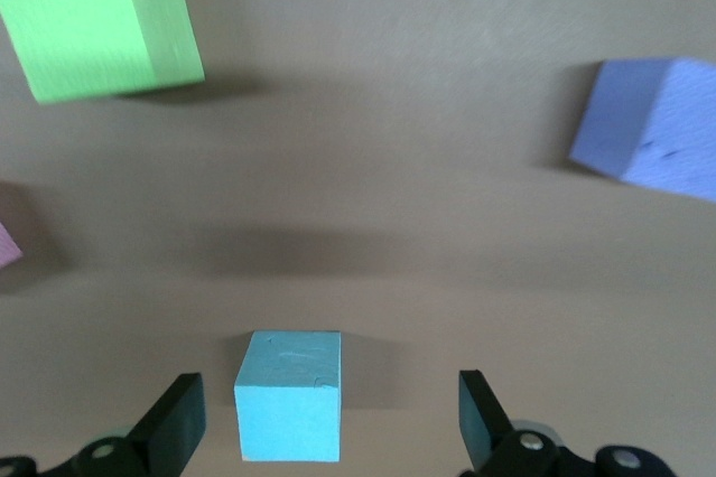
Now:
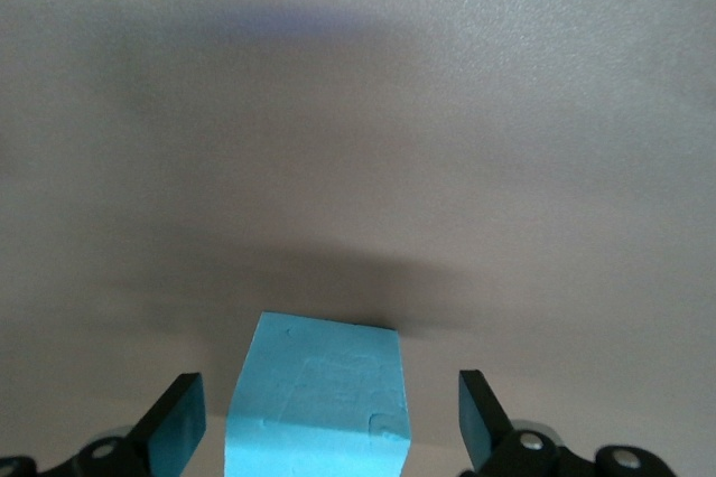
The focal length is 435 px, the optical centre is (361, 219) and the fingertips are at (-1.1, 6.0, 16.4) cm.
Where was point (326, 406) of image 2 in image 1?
[290, 376]
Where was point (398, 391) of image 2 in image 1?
[335, 365]
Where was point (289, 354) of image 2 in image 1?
[271, 352]
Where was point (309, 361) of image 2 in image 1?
[283, 354]
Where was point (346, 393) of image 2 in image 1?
[303, 369]
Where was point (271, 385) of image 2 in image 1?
[260, 369]
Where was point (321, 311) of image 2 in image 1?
[291, 328]
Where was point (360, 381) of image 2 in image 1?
[312, 362]
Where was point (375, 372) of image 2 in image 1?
[322, 356]
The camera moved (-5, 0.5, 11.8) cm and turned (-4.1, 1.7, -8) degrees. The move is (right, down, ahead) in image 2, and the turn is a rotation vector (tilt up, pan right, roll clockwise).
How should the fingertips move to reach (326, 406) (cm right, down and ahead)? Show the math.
In image 1: (290, 376)
Lens distortion: small
Without the rotation = (290, 376) rotated by (4.1, -1.7, 8) degrees = (260, 331)
Parallax in y = 331 - 406 = -75 px
Pixels from centre = 331 - 219 = 112 px
Depth = (focal length * move down - pixels from centre * move ahead) / parallax = (435 * 0.5 - 112 * 11.8) / (-75) = (217.5 - 1321.6) / (-75) = -1104.1 / (-75) = 14.7 cm
Right of the camera = (x - centre x) * depth / focal length = (326 - 361) * 14.7 / 435 = -1.2 cm
Down from the camera = (y - centre y) * depth / focal length = (406 - 219) * 14.7 / 435 = 6.3 cm
Offset = (right, down, depth) - fingertips = (-1.2, 6.3, 14.7) - (-1.1, 6.0, 16.4) = (-0.1, 0.3, -1.7) cm
Between the fingers? yes
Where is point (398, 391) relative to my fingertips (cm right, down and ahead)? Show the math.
In image 1: (335, 365)
Lens distortion: small
Without the rotation = (335, 365) rotated by (4.1, -1.7, 8) degrees = (305, 326)
Parallax in x = 305 - 398 = -93 px
Pixels from centre = 305 - 361 = -56 px
Depth = (focal length * move right - pixels from centre * move ahead) / parallax = (435 * (-5) - (-56) * 11.8) / (-93) = (-2175 - (-660.8)) / (-93) = -1514.2 / (-93) = 16.3 cm
Right of the camera = (x - centre x) * depth / focal length = (398 - 361) * 16.3 / 435 = 1.4 cm
Down from the camera = (y - centre y) * depth / focal length = (391 - 219) * 16.3 / 435 = 6.4 cm
Offset = (right, down, depth) - fingertips = (1.4, 6.4, 16.3) - (-1.1, 6.0, 16.4) = (2.5, 0.4, -0.1) cm
Between the fingers? maybe
